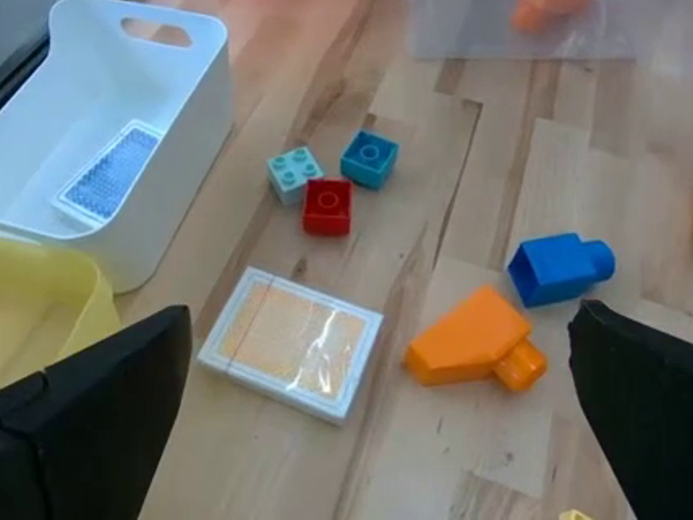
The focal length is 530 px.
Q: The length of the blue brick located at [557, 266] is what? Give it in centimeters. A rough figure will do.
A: Around 6cm
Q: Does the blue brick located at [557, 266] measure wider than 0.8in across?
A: Yes
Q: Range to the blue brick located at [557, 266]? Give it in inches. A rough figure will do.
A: Around 12in
